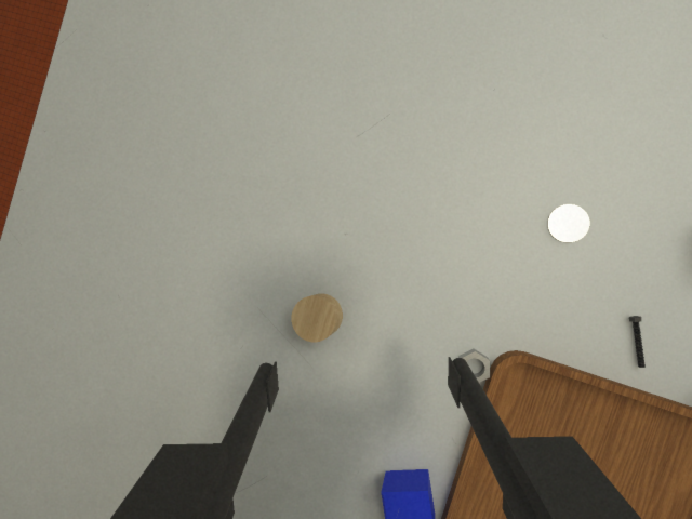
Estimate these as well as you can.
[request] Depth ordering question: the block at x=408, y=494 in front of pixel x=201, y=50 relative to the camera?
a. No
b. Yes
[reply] b
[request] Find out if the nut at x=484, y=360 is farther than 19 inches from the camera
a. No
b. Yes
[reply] a
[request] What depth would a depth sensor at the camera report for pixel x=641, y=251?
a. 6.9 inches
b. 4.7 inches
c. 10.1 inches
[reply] c
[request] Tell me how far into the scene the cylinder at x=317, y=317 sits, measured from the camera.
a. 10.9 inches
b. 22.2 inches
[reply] a
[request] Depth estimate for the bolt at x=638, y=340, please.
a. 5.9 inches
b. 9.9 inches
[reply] b
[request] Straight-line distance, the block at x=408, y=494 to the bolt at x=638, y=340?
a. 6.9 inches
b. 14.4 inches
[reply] a
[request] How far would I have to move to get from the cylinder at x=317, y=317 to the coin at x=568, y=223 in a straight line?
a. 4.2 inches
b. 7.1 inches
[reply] b
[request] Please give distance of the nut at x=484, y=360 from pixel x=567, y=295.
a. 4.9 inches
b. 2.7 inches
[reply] b
